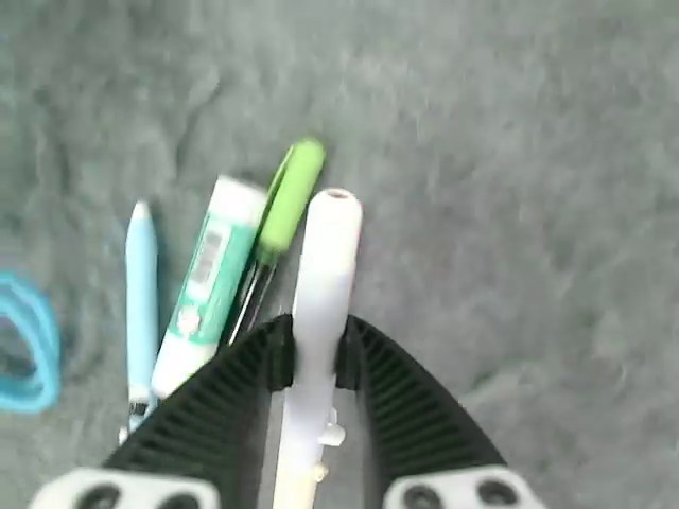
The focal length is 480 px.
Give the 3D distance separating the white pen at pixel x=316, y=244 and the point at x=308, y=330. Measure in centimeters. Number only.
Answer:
2.5
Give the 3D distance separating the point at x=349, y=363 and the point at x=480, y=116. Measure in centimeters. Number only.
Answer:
11.8
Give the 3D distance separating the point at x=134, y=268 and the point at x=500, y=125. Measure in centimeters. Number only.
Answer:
15.2
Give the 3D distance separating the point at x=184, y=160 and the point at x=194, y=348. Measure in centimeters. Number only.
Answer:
7.1
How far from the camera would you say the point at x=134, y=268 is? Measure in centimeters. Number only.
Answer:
18.0
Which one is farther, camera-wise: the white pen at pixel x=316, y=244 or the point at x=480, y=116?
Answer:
point at x=480, y=116
